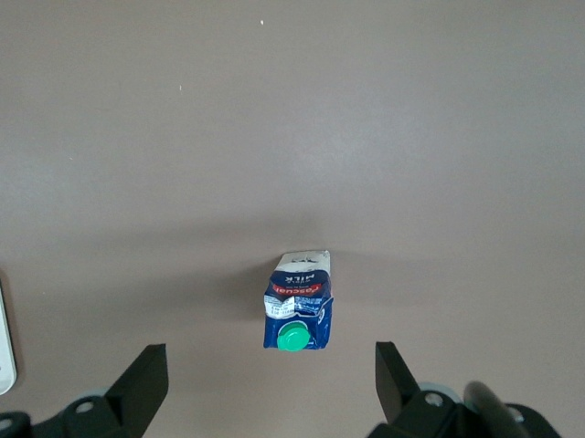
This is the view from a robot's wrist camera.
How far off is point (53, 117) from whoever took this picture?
54.1 cm
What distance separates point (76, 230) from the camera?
56.2 cm
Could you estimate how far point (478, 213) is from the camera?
55.7 cm
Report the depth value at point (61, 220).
56.0 cm
